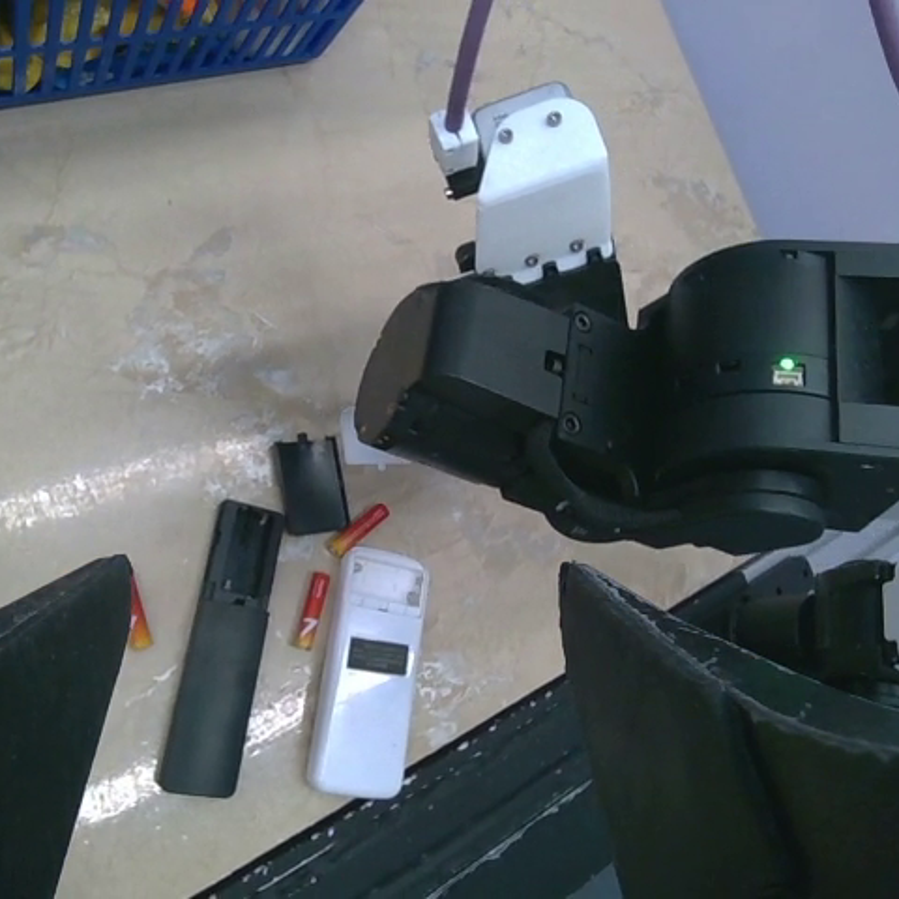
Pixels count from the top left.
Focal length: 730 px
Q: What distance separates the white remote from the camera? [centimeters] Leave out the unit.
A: 40.2
